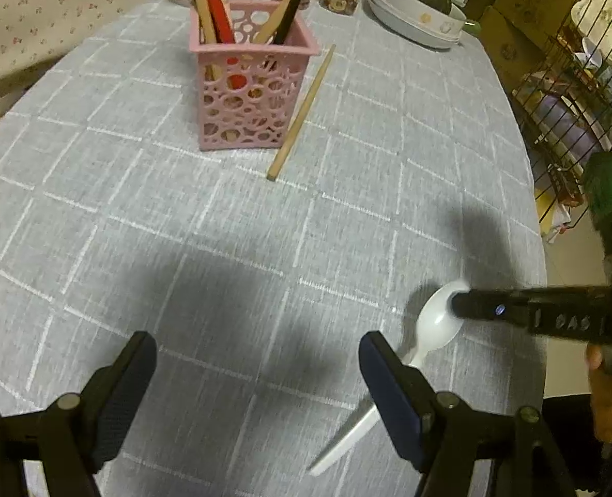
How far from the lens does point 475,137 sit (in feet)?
1.103

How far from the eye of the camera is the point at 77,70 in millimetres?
234

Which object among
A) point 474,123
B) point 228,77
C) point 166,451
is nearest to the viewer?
point 166,451

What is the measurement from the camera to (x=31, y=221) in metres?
0.168

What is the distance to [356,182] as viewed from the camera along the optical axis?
252 millimetres

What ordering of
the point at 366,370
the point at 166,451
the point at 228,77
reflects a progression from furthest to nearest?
the point at 228,77 → the point at 166,451 → the point at 366,370

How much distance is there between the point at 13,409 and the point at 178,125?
0.250 m

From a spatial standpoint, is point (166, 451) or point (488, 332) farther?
point (488, 332)

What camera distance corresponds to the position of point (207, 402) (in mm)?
162

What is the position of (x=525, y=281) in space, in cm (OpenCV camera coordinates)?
(22.6, 3.2, 26.5)

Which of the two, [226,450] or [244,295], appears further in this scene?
[244,295]

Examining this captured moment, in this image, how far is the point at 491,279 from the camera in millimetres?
252

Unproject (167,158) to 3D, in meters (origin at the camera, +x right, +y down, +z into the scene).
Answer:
(-0.102, -0.069, 0.217)

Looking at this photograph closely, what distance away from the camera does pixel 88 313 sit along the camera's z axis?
160 millimetres

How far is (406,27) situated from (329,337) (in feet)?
1.497

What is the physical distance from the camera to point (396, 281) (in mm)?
225

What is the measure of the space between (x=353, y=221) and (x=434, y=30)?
14.88 inches

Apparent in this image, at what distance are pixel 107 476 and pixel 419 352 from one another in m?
0.214

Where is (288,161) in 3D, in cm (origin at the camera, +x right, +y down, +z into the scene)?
(-1.3, -6.8, 24.3)

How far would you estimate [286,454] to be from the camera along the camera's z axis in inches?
6.31

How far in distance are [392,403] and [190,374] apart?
12.6 centimetres

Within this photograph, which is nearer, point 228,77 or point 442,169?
point 228,77

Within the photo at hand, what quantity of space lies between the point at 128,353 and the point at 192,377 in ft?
0.295
